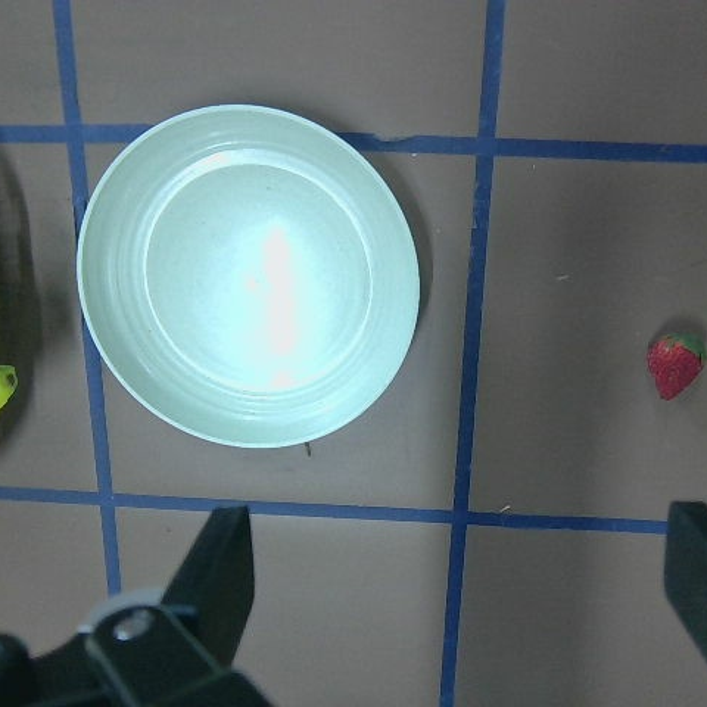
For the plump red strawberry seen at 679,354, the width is 33 millimeters.
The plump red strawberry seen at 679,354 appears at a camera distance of 394 millimeters.
